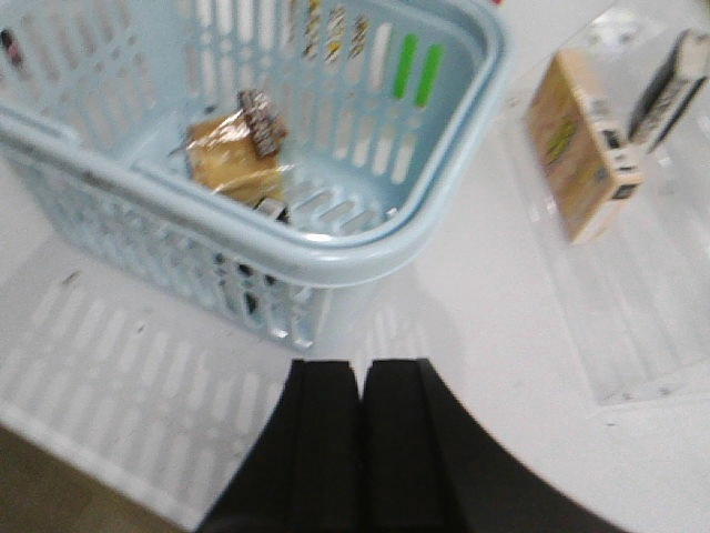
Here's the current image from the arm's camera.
Check if point (194, 342) is closer to camera than point (267, 248).
=> No.
Please give distance of point (194, 342) from point (191, 318). Report lengths in mm. Number only.
=> 21
Please tell me the depth of point (302, 40) as seen from the camera. Report lengths in mm. Number only.
=> 413
If I'm looking through this camera, how far away is point (688, 502), in mm? Number only.
=> 375
If I'm looking through this camera, how far away is point (463, 321), in mm? Number only.
=> 438
What distance separates point (191, 318) from the camera, in mm? Number only.
=> 420
Please tell me the depth of point (172, 307) as seen from the camera. Report lengths in mm. Number only.
=> 423
